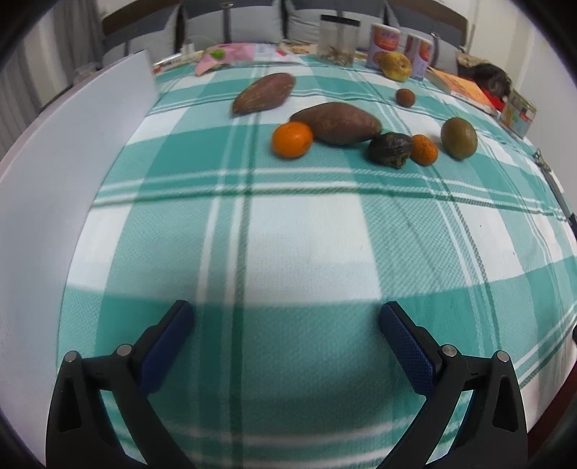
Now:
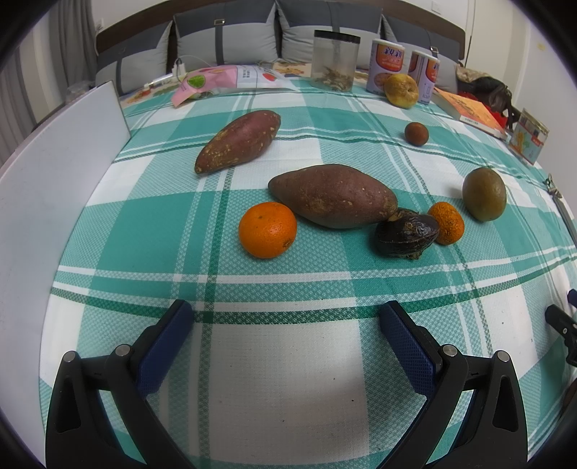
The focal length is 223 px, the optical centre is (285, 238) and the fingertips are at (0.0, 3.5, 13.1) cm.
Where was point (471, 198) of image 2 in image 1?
[446, 138]
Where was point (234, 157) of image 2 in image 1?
[262, 102]
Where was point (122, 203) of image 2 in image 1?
[165, 136]
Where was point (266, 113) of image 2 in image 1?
[286, 74]
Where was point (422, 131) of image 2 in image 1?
[410, 95]
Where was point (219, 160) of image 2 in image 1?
[251, 104]
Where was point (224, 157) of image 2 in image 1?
[255, 102]
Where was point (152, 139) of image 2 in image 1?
[182, 98]
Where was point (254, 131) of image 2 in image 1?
[277, 84]
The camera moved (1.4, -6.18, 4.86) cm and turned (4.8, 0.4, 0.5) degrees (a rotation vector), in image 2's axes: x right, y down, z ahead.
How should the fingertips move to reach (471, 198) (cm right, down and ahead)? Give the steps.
Match in image 1: (446, 138)
Lens distortion: too large to triangulate
Depth by eye ~ 14.4 cm
Right of the camera ~ 16.4 cm
Down from the camera ~ -3.6 cm
Offset = (right, down, depth) - fingertips = (16.4, -3.6, 14.4) - (0.0, 3.5, 13.1) = (16.4, -7.1, 1.3) cm
If I closed now, would that point be between the fingertips? no
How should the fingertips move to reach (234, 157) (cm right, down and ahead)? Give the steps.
Match in image 1: (262, 102)
Lens distortion: too large to triangulate
Depth by eye ~ 17.1 cm
Right of the camera ~ -4.2 cm
Down from the camera ~ -6.7 cm
Offset = (right, down, depth) - fingertips = (-4.2, -6.7, 17.1) - (0.0, 3.5, 13.1) = (-4.2, -10.2, 4.0) cm
If I closed now, would that point be between the fingertips? no
